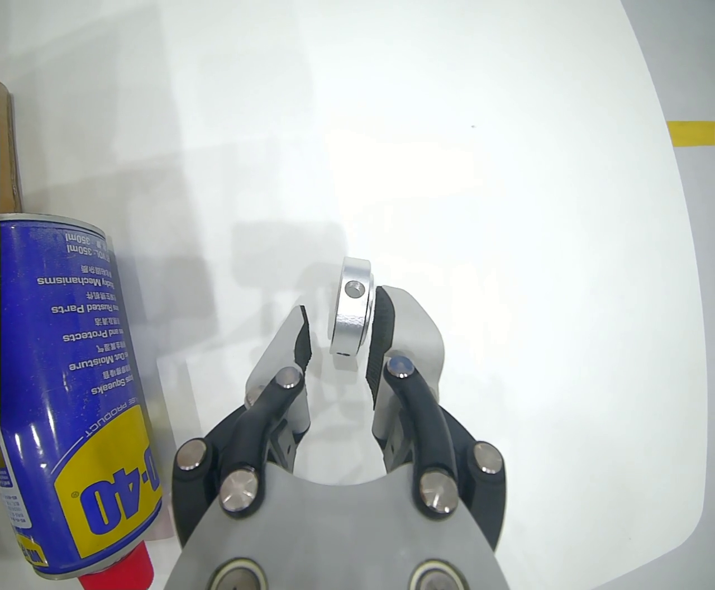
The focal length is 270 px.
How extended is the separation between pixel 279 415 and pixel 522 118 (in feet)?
0.73

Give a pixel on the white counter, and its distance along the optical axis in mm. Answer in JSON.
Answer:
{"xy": [476, 169], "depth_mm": 169}

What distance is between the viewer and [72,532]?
101 mm

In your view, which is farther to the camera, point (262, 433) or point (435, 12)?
point (435, 12)

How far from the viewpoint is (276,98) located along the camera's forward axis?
0.16m

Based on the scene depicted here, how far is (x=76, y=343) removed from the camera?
11.5 centimetres

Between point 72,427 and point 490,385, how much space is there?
21.7 centimetres

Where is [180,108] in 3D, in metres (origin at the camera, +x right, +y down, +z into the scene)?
(-0.107, -0.115, 0.160)

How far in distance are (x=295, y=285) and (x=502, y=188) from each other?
146 millimetres

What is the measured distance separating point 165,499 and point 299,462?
0.09m

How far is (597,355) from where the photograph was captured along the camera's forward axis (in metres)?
0.17

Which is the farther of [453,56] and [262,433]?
[453,56]

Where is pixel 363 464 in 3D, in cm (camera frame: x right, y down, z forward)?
(0.7, 10.5, 16.6)

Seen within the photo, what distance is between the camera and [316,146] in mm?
164

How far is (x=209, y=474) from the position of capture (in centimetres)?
6.6

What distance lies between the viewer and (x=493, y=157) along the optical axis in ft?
0.56

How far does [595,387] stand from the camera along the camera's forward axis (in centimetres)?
17.3

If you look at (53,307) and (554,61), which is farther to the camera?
(554,61)
